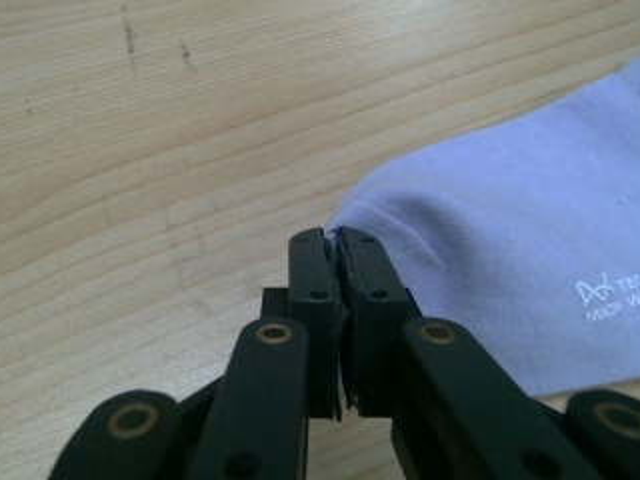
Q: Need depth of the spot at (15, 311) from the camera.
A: 12.6 centimetres
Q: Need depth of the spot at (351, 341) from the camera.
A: 8.2 centimetres
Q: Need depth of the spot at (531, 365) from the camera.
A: 10.2 centimetres
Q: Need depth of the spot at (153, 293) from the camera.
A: 13.0 centimetres
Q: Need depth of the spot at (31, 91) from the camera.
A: 16.0 centimetres
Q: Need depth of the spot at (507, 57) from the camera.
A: 16.9 centimetres
